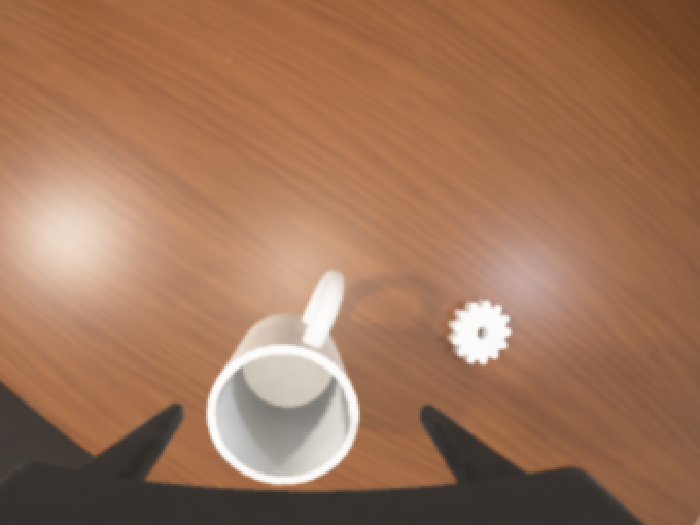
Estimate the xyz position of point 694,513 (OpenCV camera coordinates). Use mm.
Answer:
(412, 285, 357)

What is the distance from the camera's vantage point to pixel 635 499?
34.2 centimetres

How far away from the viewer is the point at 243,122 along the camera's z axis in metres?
0.293

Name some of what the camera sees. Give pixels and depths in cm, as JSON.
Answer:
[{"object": "mug", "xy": [287, 396], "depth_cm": 29.7}, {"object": "gear", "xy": [470, 326], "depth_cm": 30.3}]

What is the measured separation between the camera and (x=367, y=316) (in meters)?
0.306

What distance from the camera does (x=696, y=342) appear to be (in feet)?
1.132

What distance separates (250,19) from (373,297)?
222 millimetres

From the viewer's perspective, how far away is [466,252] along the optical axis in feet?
1.027

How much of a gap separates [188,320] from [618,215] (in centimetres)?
34.7

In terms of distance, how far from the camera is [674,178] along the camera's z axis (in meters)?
0.337

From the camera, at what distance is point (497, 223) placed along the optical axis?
31.5cm

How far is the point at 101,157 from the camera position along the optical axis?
28.2 cm

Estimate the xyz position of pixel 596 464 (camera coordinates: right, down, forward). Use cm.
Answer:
(22.5, 17.7, 33.3)
